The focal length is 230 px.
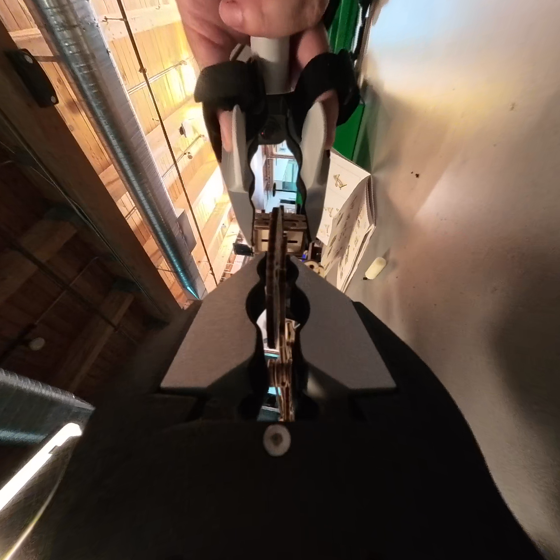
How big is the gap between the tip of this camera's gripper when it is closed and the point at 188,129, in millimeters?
4919

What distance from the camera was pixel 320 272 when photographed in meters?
0.37

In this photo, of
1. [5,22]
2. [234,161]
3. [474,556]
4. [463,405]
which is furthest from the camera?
[5,22]

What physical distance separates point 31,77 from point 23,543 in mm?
2537

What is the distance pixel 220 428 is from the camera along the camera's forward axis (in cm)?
5.2

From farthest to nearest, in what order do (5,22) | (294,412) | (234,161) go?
(5,22), (234,161), (294,412)

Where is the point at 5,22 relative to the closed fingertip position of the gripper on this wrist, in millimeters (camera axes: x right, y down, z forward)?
(-2281, -2120, 1797)

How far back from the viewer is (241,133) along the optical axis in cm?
14.4

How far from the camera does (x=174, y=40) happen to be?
13.273 feet

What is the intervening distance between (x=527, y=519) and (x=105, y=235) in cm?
342.5

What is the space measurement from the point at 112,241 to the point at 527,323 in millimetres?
3451

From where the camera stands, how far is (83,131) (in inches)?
107.10

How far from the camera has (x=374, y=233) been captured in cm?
24.1

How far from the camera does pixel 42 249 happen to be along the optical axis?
219.0 cm

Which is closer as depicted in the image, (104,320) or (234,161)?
(234,161)

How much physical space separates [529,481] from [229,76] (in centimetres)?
20.1

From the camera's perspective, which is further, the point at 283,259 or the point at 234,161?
the point at 234,161

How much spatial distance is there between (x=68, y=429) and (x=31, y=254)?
225.1 cm

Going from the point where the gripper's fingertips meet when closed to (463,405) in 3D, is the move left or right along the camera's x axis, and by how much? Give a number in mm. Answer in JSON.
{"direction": "right", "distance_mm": 70}

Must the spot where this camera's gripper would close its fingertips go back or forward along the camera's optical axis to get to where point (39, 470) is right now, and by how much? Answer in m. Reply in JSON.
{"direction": "forward", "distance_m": 0.261}

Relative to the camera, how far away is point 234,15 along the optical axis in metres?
0.11

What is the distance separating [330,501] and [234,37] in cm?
20.5

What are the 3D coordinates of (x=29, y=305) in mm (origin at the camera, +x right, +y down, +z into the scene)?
(-2558, 257, 2395)

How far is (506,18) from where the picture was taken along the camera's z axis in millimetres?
95

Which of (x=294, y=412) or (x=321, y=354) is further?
(x=294, y=412)

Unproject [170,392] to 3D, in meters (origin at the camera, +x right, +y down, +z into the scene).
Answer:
(-0.030, 0.030, 0.063)

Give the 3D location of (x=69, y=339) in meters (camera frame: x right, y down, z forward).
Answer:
(-2.569, 0.729, 2.872)
